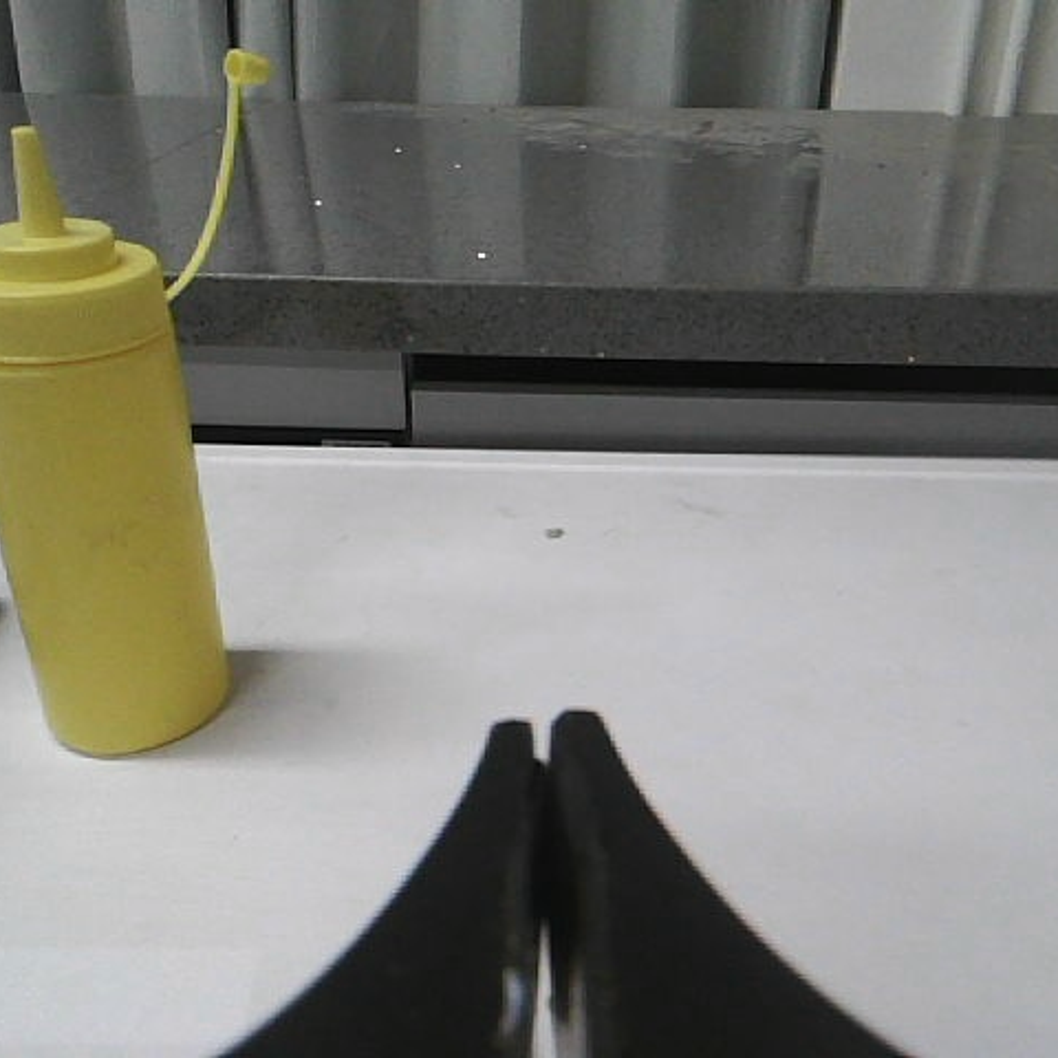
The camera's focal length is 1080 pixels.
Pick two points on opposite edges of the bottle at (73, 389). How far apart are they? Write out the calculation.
True size ≈ 19.7 cm
Edge pixels: (13, 138), (158, 743)
Apparent size = sqrt((158 - 13)^2 + (743 - 138)^2) = 622 px
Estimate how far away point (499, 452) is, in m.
0.59
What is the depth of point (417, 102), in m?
1.14
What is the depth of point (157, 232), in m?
0.62
